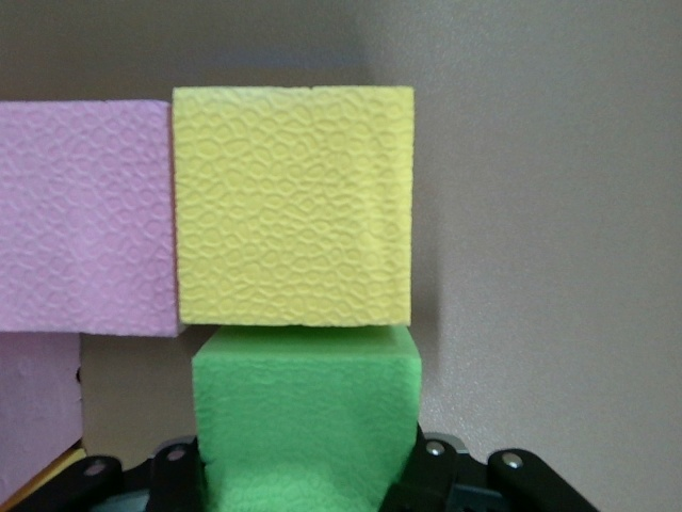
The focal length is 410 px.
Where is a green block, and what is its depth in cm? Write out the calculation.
Location: (309, 410)
Opposite edges: (197, 419), (417, 419)
Size in the image = 417 − 197 = 220 px
Real size ≈ 5.8 cm
Distance from the camera = focal length × real size ÷ size in the image = 410 × 5.8 ÷ 220 = 10.8 cm
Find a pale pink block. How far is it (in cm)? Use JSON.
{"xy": [41, 420], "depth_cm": 15.6}
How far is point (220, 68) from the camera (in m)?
0.16
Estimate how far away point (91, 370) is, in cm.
17.5
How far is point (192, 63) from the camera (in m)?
0.16
